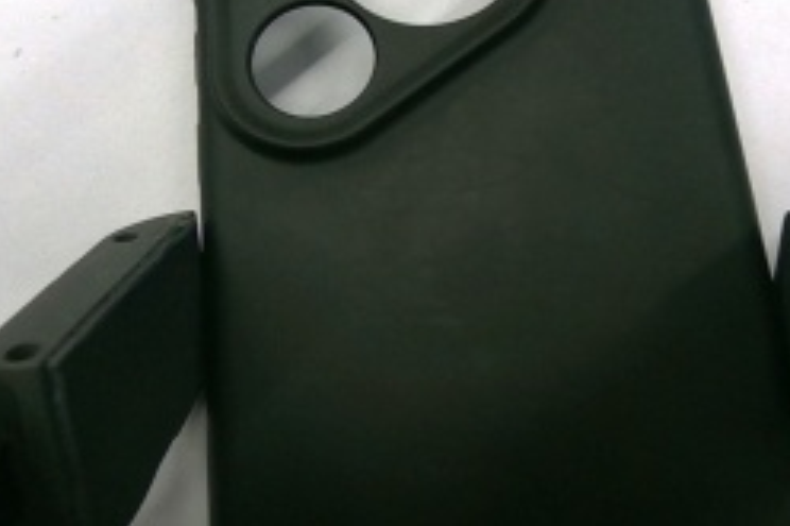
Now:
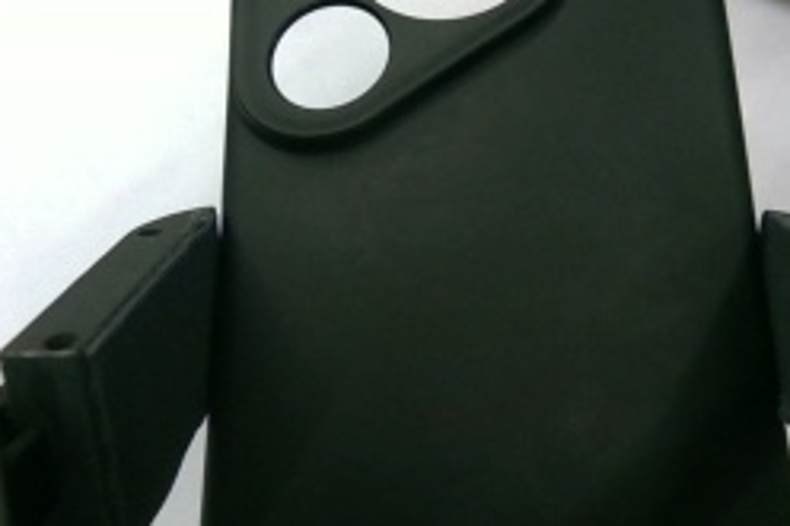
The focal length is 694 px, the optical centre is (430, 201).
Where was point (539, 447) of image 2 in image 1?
moved
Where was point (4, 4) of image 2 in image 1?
out of view
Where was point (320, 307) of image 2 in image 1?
moved
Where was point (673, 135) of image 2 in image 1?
moved
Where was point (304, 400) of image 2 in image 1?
moved
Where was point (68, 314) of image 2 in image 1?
on the gripper
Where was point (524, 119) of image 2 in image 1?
moved
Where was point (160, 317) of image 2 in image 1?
on the gripper
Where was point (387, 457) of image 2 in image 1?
moved
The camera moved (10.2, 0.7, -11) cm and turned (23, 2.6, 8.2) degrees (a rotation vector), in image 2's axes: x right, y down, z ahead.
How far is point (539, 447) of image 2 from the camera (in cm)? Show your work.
In image 1: it moved, so can't triangulate
Depth by eye ~ 8.0 cm
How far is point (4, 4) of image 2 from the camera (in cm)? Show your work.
In image 1: out of view, so can't triangulate
Depth by eye ~ 30.8 cm
